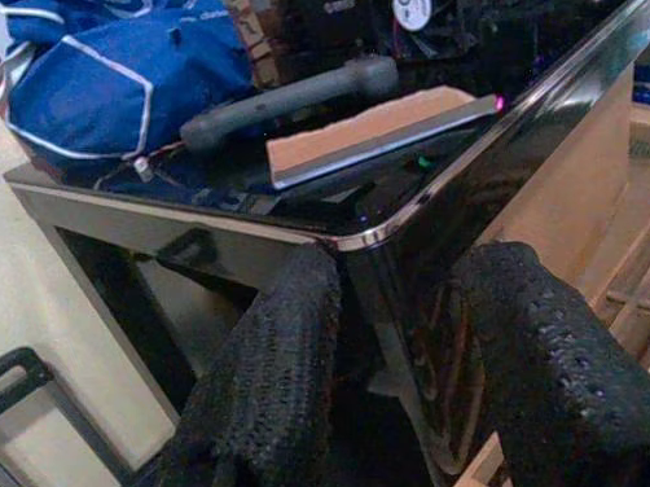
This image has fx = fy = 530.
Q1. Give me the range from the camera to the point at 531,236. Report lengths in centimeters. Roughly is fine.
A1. Its depth is about 48 centimeters.

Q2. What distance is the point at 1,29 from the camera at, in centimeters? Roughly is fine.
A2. Depth: 65 centimeters.

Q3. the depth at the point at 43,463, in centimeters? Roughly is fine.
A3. It's roughly 88 centimeters from the lens.

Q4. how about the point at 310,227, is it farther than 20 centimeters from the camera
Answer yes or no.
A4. Yes

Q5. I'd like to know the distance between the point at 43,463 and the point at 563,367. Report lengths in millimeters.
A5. The distance is about 998 millimeters.

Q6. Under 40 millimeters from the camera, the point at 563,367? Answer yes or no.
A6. No

